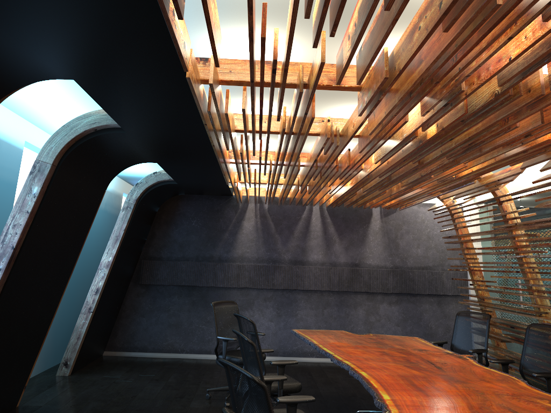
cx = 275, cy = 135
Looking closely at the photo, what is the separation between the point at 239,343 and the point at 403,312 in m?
6.12

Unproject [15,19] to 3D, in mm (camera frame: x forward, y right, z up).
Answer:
(2648, -1457, 652)

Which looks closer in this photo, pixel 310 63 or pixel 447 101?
pixel 447 101

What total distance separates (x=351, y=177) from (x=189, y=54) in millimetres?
3861

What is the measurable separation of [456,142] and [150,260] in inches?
266

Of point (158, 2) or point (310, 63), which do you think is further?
point (310, 63)

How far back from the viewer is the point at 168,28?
2.42m

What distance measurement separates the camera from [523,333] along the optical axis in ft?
20.8

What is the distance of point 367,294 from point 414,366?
4.57 metres

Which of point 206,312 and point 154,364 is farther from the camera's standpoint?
point 206,312

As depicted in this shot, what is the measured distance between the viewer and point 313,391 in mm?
6835

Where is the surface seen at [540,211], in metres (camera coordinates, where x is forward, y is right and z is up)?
(7.55, 4.24, -1.21)

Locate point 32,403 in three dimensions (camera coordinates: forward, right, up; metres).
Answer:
(5.81, -2.99, -3.30)

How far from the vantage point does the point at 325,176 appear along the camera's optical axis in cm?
636

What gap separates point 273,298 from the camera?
916cm

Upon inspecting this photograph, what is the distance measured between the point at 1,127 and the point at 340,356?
4905mm

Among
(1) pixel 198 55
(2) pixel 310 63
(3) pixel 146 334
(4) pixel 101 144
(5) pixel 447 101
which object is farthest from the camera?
(3) pixel 146 334

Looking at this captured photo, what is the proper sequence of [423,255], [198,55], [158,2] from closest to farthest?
[158,2], [198,55], [423,255]

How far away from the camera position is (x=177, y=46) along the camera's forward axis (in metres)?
2.63

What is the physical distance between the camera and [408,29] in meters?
2.70

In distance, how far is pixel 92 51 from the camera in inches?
119

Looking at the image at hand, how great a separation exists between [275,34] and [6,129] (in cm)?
476

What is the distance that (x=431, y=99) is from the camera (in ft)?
11.3
